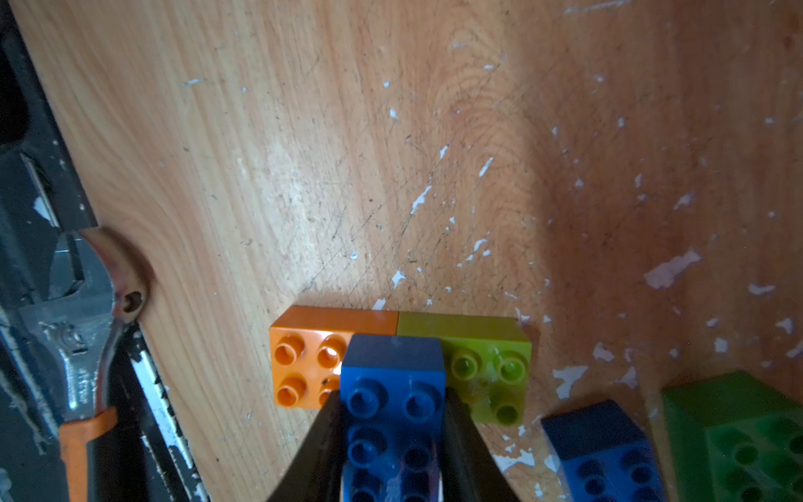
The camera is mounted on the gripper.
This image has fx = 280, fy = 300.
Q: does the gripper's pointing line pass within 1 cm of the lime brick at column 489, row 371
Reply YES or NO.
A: NO
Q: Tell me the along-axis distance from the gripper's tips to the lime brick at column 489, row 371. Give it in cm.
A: approximately 1.1 cm
